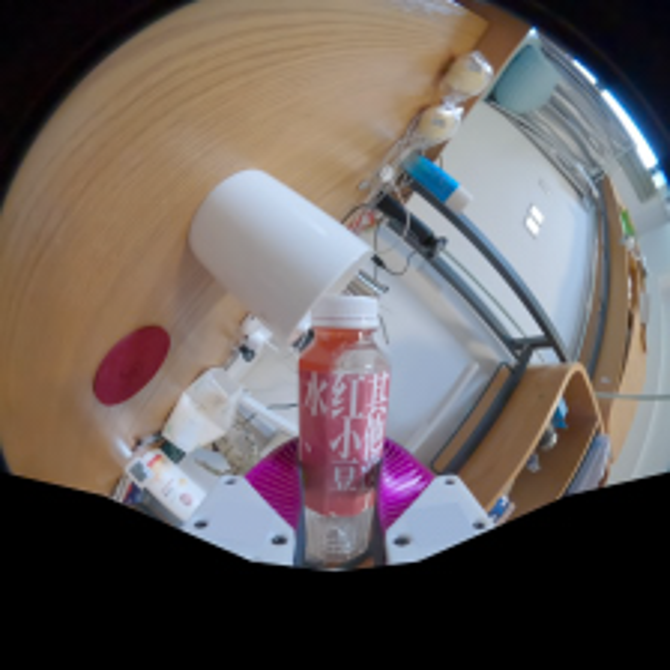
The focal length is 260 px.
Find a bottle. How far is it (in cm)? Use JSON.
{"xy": [345, 381], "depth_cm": 10.3}
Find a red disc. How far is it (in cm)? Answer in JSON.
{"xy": [133, 360], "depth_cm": 15.1}
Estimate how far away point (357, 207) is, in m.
0.359
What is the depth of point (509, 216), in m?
0.672
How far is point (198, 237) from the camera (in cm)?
12.4
